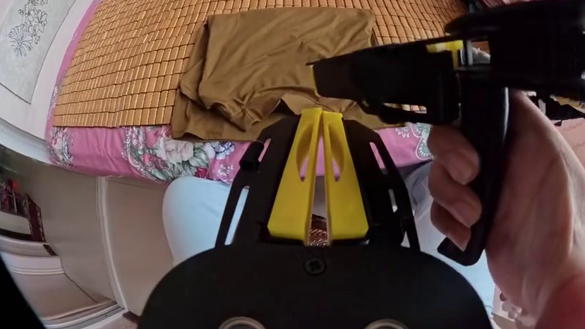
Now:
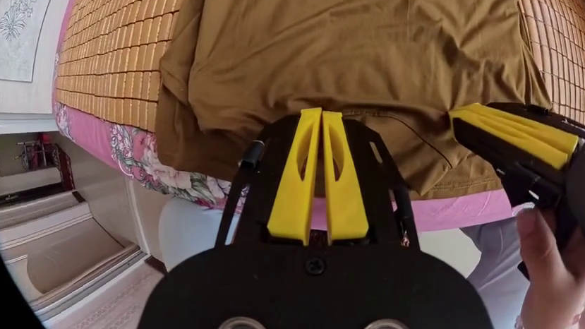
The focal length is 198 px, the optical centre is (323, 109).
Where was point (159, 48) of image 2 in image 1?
[175, 77]
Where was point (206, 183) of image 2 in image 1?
[204, 148]
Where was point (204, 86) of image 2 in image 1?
[208, 89]
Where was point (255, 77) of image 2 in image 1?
[233, 84]
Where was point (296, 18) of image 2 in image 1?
[252, 58]
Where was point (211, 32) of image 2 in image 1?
[211, 66]
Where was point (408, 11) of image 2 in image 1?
[303, 49]
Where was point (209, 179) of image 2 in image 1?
[206, 144]
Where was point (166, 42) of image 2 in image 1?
[180, 74]
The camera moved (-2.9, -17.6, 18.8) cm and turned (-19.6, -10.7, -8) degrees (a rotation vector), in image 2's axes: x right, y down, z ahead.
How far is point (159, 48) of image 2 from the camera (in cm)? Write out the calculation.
Match in image 1: (175, 77)
Lens distortion: too large to triangulate
Depth by eye ≈ 22.0 cm
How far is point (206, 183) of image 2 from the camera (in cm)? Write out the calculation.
Match in image 1: (204, 148)
Lens distortion: too large to triangulate
Depth by eye ≈ 22.1 cm
